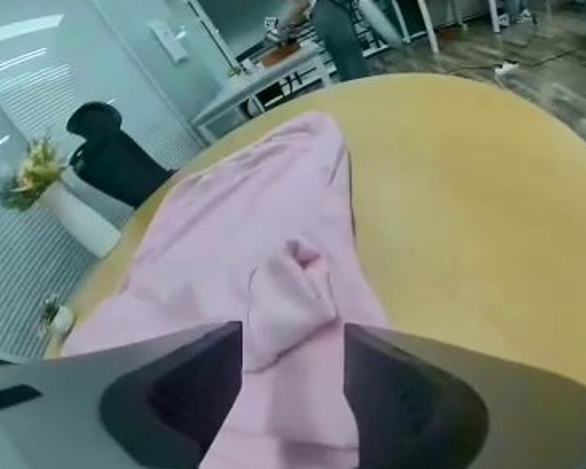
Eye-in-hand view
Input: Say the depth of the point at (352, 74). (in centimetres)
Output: 136.9 centimetres
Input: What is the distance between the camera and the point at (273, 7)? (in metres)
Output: 2.841 metres
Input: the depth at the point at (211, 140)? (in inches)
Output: 63.5 inches
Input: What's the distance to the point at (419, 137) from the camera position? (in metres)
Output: 0.234 metres
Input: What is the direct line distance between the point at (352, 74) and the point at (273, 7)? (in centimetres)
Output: 298.1 centimetres
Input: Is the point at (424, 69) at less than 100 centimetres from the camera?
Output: No
